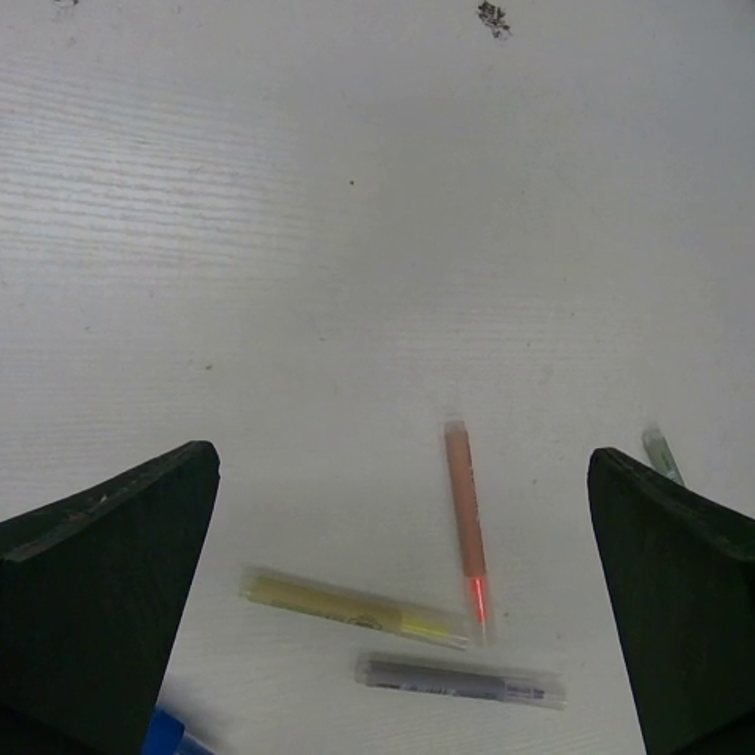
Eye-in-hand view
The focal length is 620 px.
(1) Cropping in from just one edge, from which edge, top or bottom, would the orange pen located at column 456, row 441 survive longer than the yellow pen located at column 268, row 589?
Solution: bottom
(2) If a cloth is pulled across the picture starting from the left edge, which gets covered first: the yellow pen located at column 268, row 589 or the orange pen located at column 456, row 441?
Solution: the yellow pen
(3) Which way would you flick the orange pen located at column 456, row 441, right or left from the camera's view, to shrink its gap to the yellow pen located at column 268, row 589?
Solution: left
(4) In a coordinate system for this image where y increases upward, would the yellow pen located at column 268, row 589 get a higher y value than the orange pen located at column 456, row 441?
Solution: no
